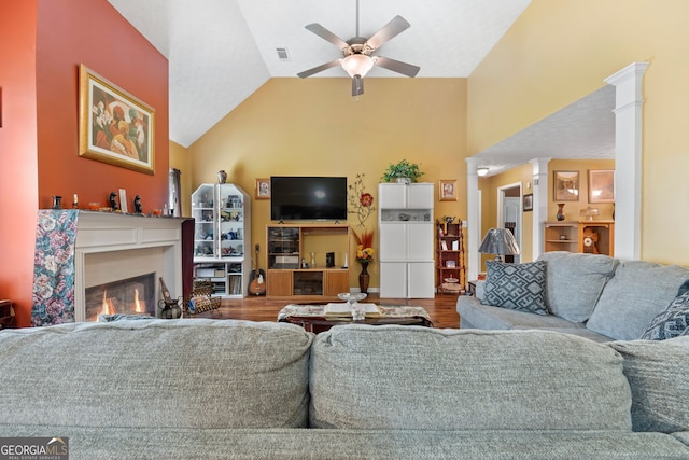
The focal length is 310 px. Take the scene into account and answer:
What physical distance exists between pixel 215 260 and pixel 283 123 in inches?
95.7

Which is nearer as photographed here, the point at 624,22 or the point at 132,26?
the point at 624,22

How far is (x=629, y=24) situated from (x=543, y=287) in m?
1.96

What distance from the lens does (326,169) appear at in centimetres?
517

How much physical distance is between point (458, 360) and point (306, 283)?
4441mm

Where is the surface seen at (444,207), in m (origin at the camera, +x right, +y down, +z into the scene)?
(1.65, -0.37, 5.20)

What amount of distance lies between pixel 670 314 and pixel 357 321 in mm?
1727

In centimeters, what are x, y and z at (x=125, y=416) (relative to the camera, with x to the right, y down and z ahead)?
(-43, 36, 61)

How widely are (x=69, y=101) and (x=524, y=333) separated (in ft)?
9.66

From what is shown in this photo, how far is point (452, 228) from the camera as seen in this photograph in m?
5.20

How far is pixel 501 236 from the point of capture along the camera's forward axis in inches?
126

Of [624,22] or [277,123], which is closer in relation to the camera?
[624,22]

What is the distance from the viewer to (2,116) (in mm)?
1919

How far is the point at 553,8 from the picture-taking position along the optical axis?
2934 mm

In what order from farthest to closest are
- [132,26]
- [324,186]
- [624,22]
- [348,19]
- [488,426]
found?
[324,186] → [348,19] → [132,26] → [624,22] → [488,426]

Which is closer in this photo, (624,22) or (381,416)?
(381,416)

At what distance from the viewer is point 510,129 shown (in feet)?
12.2

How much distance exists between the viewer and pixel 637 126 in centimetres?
216

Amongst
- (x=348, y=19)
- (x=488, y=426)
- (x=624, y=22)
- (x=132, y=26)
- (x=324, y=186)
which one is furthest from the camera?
(x=324, y=186)

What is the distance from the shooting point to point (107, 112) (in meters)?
2.47

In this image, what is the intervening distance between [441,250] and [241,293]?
10.7 feet

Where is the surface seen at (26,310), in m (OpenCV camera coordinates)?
(-1.96, 0.50, 1.93)

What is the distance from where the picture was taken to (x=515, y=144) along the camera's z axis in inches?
160
